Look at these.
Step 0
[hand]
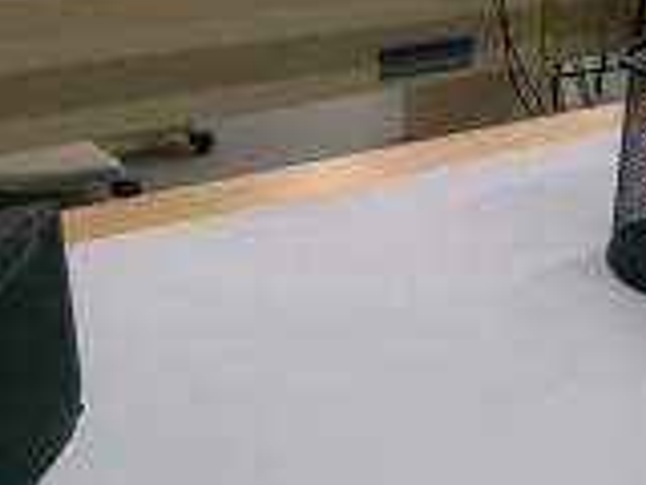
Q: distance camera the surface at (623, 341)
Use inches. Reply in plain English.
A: The estimated depth of the surface at (623, 341) from the camera is 13.5 inches.
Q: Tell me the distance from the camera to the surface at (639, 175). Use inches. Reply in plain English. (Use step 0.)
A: The camera is separated from the surface at (639, 175) by 14.1 inches.
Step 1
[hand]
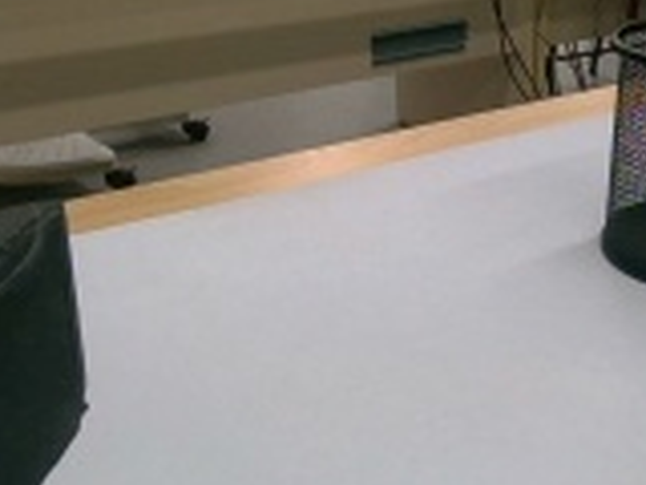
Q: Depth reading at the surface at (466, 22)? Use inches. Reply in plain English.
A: The surface at (466, 22) lies at roughly 66.6 inches from the camera.
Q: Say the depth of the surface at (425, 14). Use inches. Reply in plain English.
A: The distance between the lens and the surface at (425, 14) is 64.9 inches.
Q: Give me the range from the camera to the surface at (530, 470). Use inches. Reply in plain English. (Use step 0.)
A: The picture puts the surface at (530, 470) at a depth of 11.0 inches.
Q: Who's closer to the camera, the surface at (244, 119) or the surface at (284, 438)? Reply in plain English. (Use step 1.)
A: Of the surface at (244, 119) and the surface at (284, 438), the lower depth value goes to the surface at (284, 438).
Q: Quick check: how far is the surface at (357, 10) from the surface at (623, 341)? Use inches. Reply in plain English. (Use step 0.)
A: Taking depth into account, the surface at (357, 10) and the surface at (623, 341) are 52.3 inches apart.
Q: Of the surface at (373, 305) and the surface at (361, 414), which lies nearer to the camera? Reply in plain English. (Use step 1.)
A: Of the surface at (373, 305) and the surface at (361, 414), the lower depth value goes to the surface at (361, 414).
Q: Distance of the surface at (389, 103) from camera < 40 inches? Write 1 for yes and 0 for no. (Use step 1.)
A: 0
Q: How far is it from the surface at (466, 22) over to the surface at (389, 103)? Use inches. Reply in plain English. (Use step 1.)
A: The vector from the surface at (466, 22) to the surface at (389, 103) has a length of 32.3 inches.
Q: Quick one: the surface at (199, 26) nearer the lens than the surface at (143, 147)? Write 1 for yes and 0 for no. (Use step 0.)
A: 1
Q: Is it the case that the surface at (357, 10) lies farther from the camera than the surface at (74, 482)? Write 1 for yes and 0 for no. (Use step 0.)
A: 1
